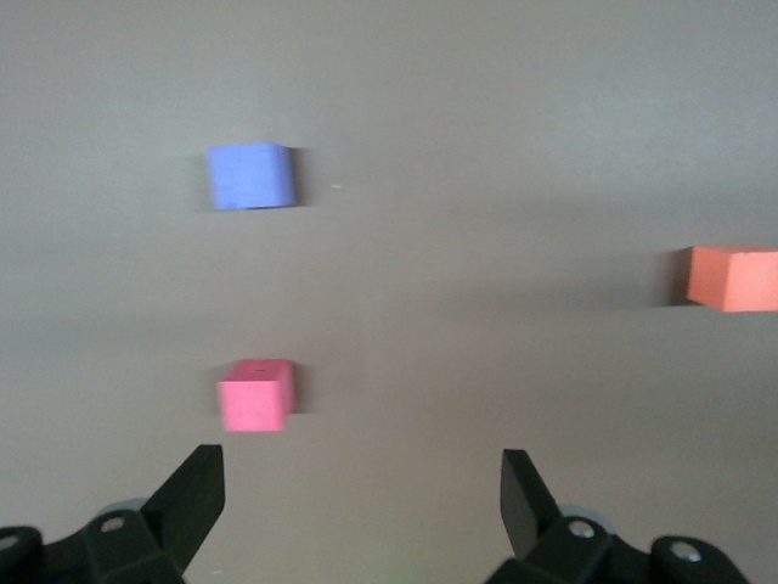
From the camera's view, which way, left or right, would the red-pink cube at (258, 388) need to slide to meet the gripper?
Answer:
right
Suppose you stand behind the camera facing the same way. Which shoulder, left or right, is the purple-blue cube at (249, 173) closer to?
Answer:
left
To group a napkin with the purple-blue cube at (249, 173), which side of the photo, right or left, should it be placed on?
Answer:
left
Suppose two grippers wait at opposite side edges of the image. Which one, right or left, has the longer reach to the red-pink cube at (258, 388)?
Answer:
right
